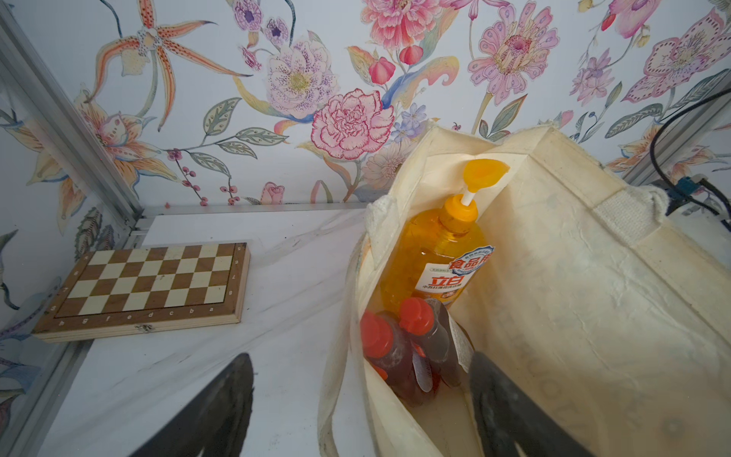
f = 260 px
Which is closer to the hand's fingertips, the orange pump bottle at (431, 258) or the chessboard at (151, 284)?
orange pump bottle
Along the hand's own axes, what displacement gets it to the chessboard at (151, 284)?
30.9 cm left, 15.7 cm down, 23.4 cm forward
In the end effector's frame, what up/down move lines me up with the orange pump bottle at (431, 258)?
6.3 cm down
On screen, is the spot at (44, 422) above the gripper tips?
no
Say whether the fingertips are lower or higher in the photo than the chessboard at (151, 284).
lower
